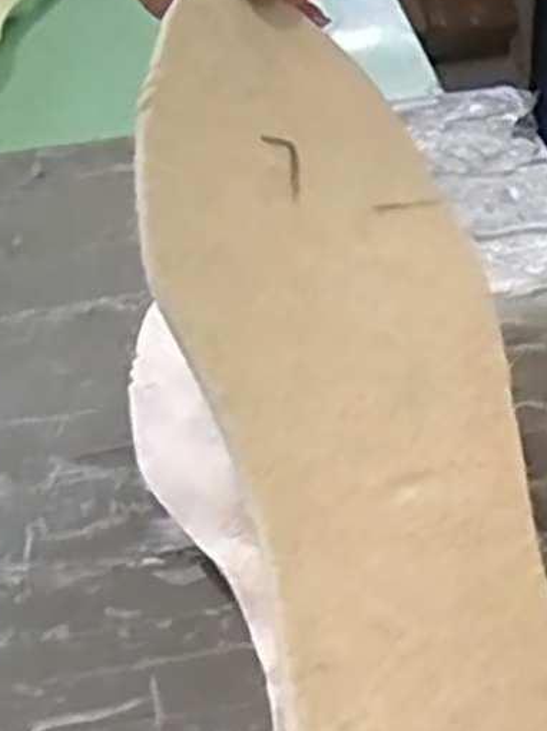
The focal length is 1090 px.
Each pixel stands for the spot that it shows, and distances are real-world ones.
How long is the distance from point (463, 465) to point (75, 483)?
0.145m

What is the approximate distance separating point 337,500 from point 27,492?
140 millimetres

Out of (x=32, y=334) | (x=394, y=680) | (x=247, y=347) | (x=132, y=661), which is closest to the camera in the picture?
(x=394, y=680)

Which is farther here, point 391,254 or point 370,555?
point 391,254

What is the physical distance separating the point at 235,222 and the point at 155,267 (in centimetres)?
2.8

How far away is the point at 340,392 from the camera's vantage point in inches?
11.10

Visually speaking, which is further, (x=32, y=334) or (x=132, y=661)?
(x=32, y=334)

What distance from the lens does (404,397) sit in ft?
0.941

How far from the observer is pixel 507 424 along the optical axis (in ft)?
0.953

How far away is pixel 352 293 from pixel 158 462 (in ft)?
0.302

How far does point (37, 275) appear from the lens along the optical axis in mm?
456

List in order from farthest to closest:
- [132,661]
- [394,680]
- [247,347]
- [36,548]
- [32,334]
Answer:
[32,334] → [36,548] → [132,661] → [247,347] → [394,680]

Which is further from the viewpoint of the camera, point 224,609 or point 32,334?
point 32,334

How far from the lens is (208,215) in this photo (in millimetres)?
293

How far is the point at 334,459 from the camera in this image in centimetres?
27.1

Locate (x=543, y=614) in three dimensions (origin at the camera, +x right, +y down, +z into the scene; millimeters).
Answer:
(65, 60, 258)

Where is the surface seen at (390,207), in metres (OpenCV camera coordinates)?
(0.034, -0.046, 0.320)

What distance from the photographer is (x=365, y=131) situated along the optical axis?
0.329 metres

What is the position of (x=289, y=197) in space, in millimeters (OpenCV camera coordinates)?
(5, -47, 306)

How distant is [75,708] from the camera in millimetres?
300

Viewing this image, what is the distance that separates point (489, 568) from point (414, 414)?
0.149 ft

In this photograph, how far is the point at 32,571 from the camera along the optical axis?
13.36 inches

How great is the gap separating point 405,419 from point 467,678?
2.75 inches
